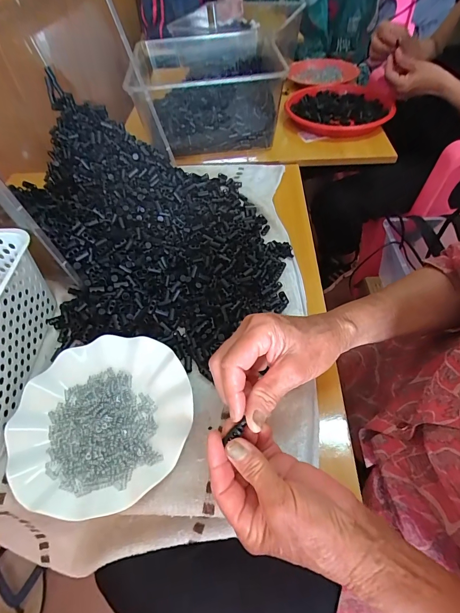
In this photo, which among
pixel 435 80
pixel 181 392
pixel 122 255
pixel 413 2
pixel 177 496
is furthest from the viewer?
pixel 413 2

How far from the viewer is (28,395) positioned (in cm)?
37.1

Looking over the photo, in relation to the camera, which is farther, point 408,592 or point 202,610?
point 202,610

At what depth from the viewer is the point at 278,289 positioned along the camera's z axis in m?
0.47

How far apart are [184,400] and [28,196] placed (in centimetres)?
37.1

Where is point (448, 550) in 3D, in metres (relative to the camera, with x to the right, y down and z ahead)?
(0.194, 0.217, 0.300)

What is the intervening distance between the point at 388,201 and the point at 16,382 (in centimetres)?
88.6

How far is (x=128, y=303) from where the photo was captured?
1.414 feet

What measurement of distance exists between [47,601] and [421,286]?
860mm

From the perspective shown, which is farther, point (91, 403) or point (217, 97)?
point (217, 97)

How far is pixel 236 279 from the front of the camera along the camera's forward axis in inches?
18.38

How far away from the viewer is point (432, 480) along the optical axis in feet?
1.02

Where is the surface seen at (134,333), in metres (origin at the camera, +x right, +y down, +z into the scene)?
(-0.117, 0.033, 0.413)

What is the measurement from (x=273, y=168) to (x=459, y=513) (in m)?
0.59

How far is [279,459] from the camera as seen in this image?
302mm

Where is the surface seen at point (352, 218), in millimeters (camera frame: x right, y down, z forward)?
(325, -233, 896)

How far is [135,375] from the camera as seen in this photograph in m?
0.39

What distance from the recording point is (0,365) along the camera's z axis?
344mm

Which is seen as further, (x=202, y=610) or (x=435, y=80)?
(x=435, y=80)

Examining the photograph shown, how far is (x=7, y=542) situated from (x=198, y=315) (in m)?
0.34

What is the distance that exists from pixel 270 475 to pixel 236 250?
32.4cm

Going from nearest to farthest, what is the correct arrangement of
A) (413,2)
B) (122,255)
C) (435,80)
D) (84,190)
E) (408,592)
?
1. (408,592)
2. (122,255)
3. (84,190)
4. (435,80)
5. (413,2)

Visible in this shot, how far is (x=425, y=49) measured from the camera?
887 mm
